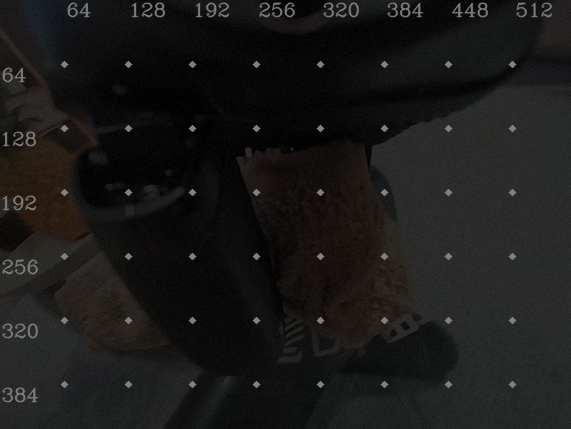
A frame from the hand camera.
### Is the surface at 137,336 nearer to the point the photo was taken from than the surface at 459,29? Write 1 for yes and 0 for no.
0

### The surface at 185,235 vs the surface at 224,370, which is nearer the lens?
The surface at 185,235.

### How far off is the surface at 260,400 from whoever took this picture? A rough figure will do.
6 inches.

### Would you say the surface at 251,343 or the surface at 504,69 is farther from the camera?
The surface at 251,343.

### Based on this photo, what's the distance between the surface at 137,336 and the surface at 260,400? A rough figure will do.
3 inches.

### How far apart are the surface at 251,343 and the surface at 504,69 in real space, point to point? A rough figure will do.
4 inches.

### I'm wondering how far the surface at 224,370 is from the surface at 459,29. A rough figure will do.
4 inches.

